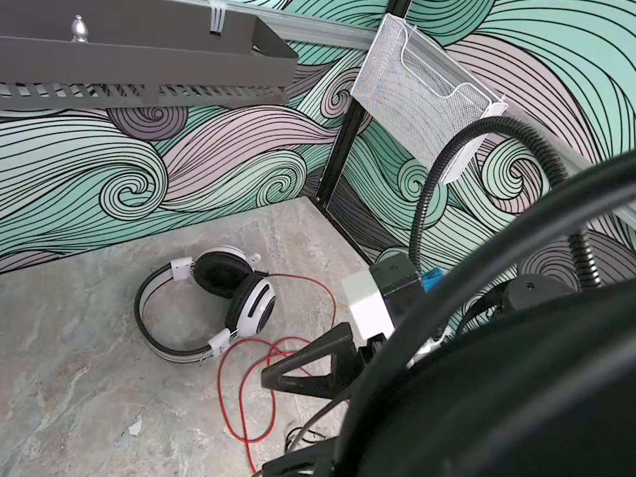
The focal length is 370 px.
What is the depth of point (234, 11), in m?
0.520
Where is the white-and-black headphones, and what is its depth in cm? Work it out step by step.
Pixel: (225, 274)
Opposite edges: (139, 329), (267, 280)
Span in the image = sqrt((267 - 139)^2 + (329 - 280)^2) = 137 px
True span: about 21.7 cm
Depth = focal length * true span / span in the image = 370 * 21.7 / 137 = 58.6 cm
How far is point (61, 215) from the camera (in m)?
0.597
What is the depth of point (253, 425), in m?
0.558
